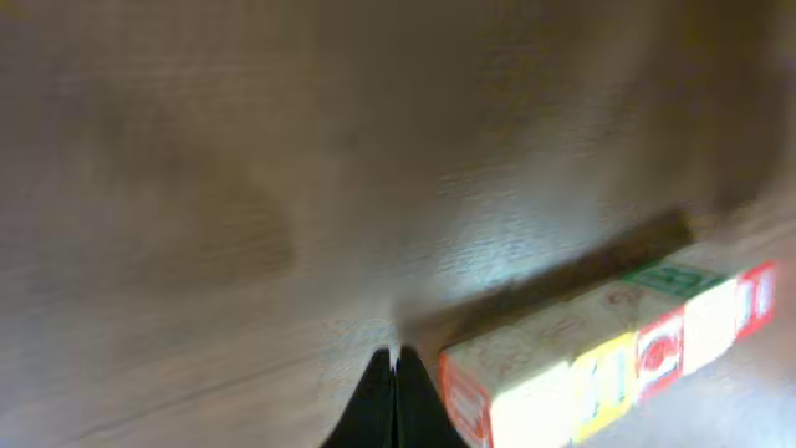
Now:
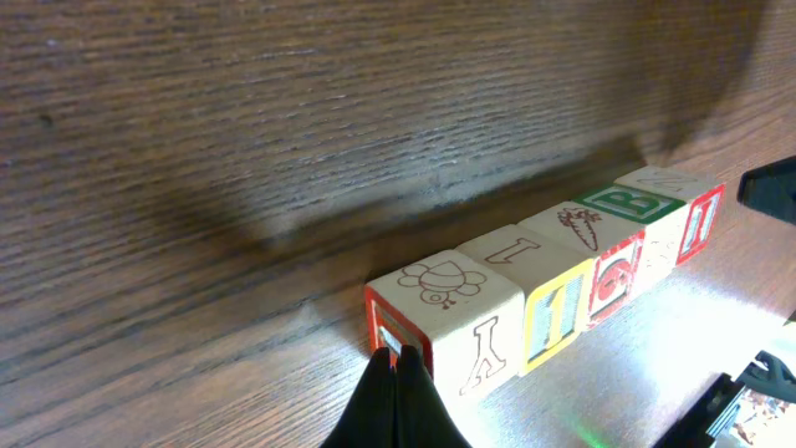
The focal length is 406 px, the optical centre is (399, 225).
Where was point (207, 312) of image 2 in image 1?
[157, 420]
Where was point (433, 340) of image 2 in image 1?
moved
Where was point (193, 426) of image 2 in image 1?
out of view
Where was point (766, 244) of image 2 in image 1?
out of view
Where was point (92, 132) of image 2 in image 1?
[77, 283]
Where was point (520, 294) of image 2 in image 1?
moved
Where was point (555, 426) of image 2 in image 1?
out of view
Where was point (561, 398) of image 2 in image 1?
out of view
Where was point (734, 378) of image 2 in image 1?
out of view
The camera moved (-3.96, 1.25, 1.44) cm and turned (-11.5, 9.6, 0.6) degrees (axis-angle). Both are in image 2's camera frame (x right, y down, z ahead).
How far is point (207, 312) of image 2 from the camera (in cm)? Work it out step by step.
Same point in image 1: (157, 420)
Lens distortion: small
Without the rotation = (157, 420) rotated by (11.5, -9.6, -0.6) degrees = (80, 347)
Parallax in x = 80 - 207 = -127 px
Pixels from centre = 80 - 399 = -319 px
Depth = (focal length * move right - pixels from centre * move ahead) / parallax = (406 * (-3.96) - (-319) * 1.44) / (-127) = (-1607.76 - (-459.36)) / (-127) = -1148.4 / (-127) = 9.0 cm
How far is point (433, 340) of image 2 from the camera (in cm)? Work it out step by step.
Same point in image 1: it moved, so can't triangulate
Estimated depth ~ 8.9 cm
